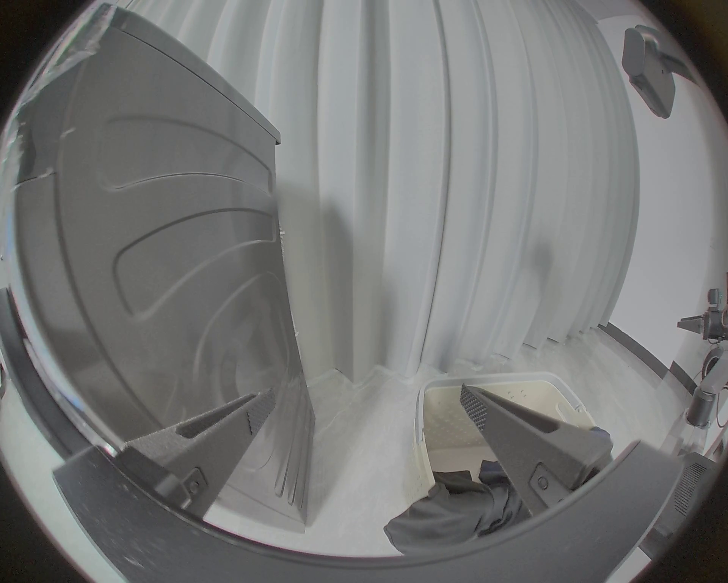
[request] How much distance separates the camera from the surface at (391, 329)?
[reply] roughly 75.2 centimeters
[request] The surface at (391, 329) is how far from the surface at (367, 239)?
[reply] roughly 36.7 centimeters
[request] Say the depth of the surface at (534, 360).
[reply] roughly 82.5 centimeters
